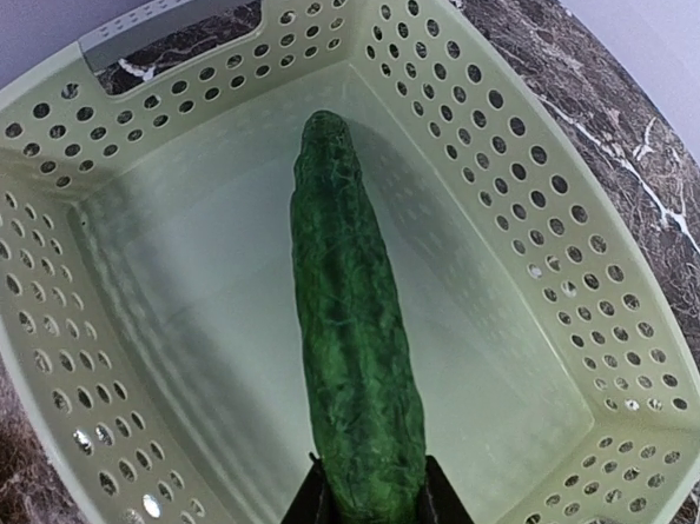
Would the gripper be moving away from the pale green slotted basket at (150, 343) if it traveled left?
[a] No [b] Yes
[a]
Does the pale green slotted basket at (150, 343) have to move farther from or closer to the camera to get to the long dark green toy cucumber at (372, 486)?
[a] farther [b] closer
[b]
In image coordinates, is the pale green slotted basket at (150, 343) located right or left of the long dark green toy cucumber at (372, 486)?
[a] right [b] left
[b]
